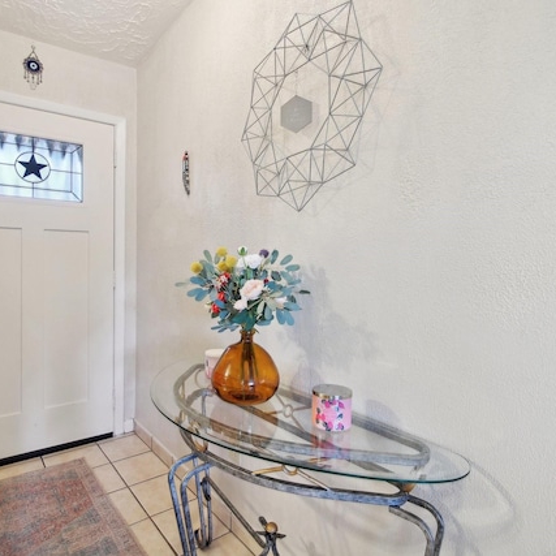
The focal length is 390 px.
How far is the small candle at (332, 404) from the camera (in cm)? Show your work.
Opposite edges: (331, 384), (331, 431)
Real span ≈ 11.8 cm
Span in the image = 431 − 384 = 47 px
Distance = focal length × real span / span in the image = 390 × 11.8 / 47 = 97.9 cm
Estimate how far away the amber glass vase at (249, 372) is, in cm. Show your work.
Opposite edges: (245, 330), (245, 405)
Real span ≈ 21.5 cm
Span in the image = 405 − 330 = 75 px
Distance = focal length × real span / span in the image = 390 × 21.5 / 75 = 111.8 cm
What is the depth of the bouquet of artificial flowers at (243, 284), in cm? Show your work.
Opposite edges: (176, 286), (301, 279)
Real span ≈ 34.8 cm
Span in the image = √((301 − 176)² + (286 − 279)²) = 125 px
Distance = focal length × real span / span in the image = 390 × 34.8 / 125 = 108.6 cm
